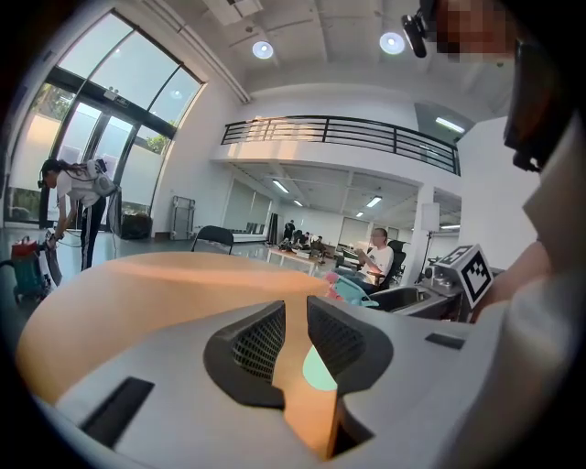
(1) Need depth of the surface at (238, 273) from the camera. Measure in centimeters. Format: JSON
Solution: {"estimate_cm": 54.9}
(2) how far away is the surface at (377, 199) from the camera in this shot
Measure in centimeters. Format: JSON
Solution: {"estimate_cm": 331.7}
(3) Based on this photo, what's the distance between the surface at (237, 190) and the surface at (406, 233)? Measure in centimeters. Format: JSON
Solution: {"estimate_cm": 796.4}
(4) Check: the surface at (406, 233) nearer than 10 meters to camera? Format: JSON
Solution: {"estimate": true}
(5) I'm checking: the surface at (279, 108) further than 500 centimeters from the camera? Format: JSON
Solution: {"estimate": false}
